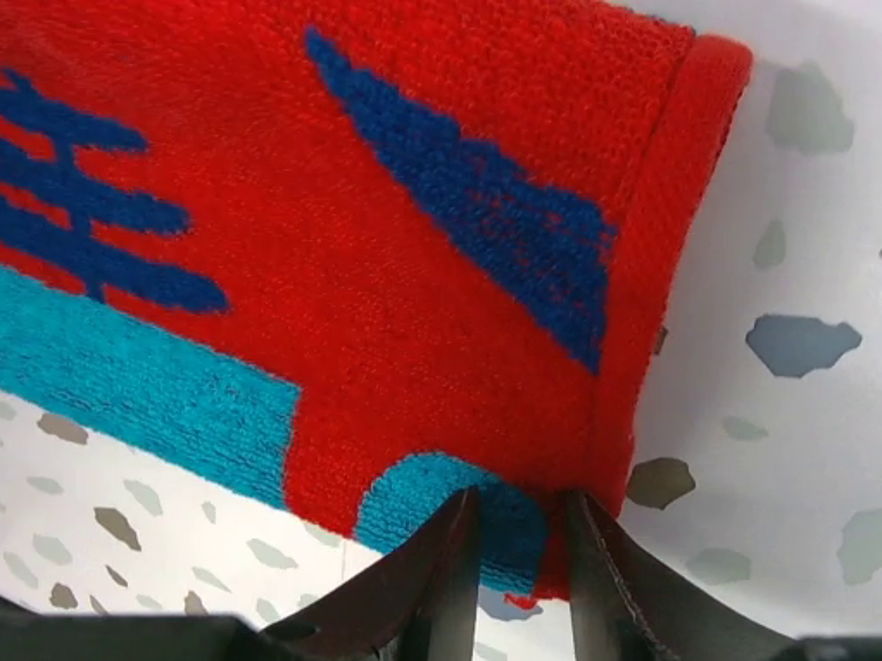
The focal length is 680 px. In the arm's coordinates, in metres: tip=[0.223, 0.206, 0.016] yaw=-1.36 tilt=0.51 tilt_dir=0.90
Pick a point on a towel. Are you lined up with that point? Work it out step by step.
Towel: pixel (339, 254)
Spot straight below the gripper: (521, 506)
Gap right in the picture ≈ -0.037 m
Gap up in the picture ≈ 0.053 m
Picture right, in the arm's axes = (cos(yaw), sin(yaw)) = (cos(-1.36), sin(-1.36)) = (0.209, -0.978)
Picture up, in the arm's axes = (-sin(yaw), cos(yaw)) = (0.978, 0.209)
Move = gap right × picture right + gap up × picture up = -0.037 × (0.209, -0.978) + 0.053 × (0.978, 0.209) = (0.044, 0.047) m
Target = tip + move = (0.223, 0.206) + (0.044, 0.047) = (0.267, 0.253) m
Length of the move = √(0.044² + 0.047²) = 0.064 m
Lined up (within 0.02 m)? 0.064 ≥ 0.02, so no
